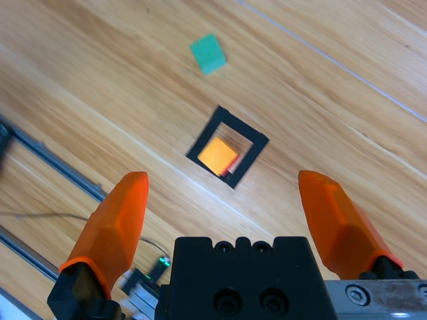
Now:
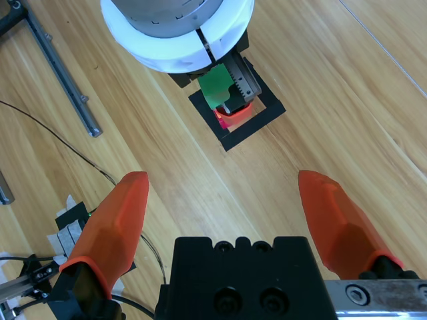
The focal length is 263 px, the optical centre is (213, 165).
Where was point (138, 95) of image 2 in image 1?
[142, 167]
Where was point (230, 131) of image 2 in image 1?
[231, 172]
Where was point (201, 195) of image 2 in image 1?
[228, 229]
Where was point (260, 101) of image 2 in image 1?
[246, 139]
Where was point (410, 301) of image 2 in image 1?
on the gripper
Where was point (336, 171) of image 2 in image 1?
[326, 175]
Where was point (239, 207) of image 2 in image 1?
[261, 228]
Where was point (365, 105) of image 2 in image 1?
[332, 113]
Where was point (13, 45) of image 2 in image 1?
[14, 161]
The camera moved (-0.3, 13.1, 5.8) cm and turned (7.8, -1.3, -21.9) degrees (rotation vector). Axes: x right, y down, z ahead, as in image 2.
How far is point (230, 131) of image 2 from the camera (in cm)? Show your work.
Match in image 1: (231, 172)
Lens distortion: small
With the camera's turn undone = (231, 172) rotated by (-7.8, 1.3, 21.9) degrees = (226, 215)
Parallax in y = 215 - 131 = 84 px
Pixels from centre = 215 - 165 = 50 px
Depth = (focal length * move down - pixels from centre * move ahead) / parallax = (263 * 13.1 - 50 * 5.8) / 84 = (3445.3 - 290) / 84 = 3155.3 / 84 = 37.6 cm
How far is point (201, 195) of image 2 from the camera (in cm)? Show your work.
Match in image 1: (228, 229)
Lens distortion: small
With the camera's turn undone = (228, 229) rotated by (-7.8, 1.3, 21.9) degrees = (202, 270)
Parallax in y = 270 - 195 = 75 px
Pixels from centre = 270 - 165 = 105 px
Depth = (focal length * move down - pixels from centre * move ahead) / parallax = (263 * 13.1 - 105 * 5.8) / 75 = (3445.3 - 609) / 75 = 2836.3 / 75 = 37.8 cm
